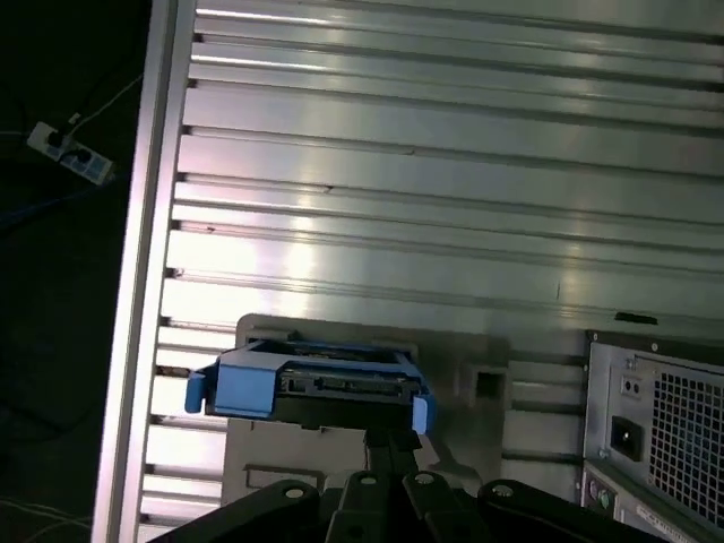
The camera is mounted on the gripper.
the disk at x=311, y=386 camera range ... 20.9 centimetres
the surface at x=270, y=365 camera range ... 21.5 centimetres
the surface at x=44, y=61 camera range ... 122.0 centimetres
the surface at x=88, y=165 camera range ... 118.9 centimetres
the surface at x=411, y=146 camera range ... 37.4 centimetres
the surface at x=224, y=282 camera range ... 36.9 centimetres
